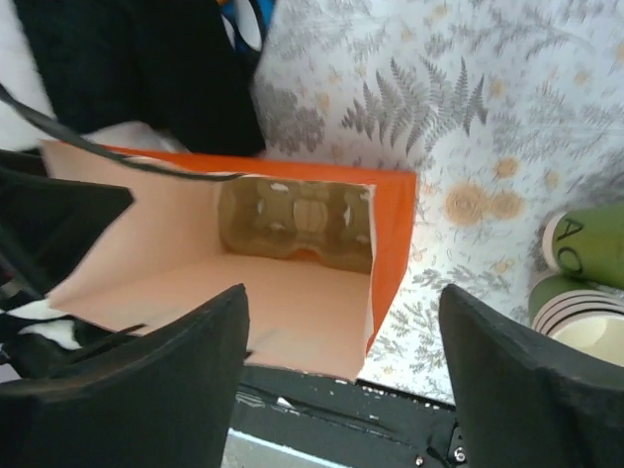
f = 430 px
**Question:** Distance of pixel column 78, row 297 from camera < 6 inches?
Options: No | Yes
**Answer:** No

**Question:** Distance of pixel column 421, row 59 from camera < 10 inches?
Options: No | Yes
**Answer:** No

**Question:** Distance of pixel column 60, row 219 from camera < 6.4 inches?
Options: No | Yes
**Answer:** No

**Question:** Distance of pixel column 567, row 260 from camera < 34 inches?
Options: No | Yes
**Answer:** Yes

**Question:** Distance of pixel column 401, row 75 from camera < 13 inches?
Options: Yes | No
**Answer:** No

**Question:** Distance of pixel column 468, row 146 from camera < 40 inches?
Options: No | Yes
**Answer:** Yes

